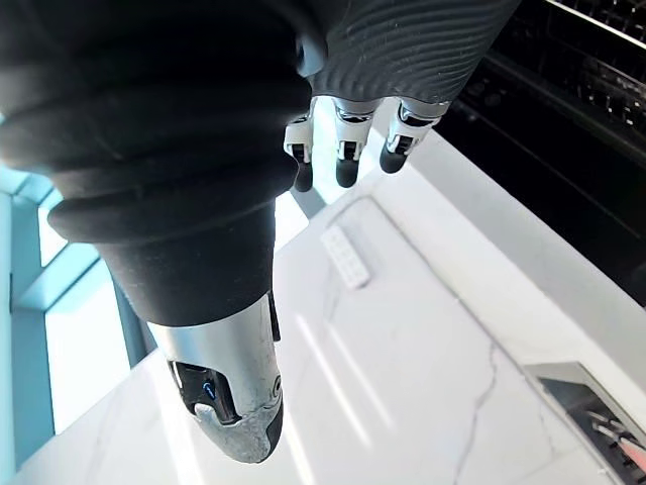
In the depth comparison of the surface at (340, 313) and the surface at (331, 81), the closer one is the surface at (331, 81).
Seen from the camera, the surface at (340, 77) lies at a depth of 9 cm.
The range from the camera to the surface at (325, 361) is 81 cm.
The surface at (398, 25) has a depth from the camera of 7 cm.
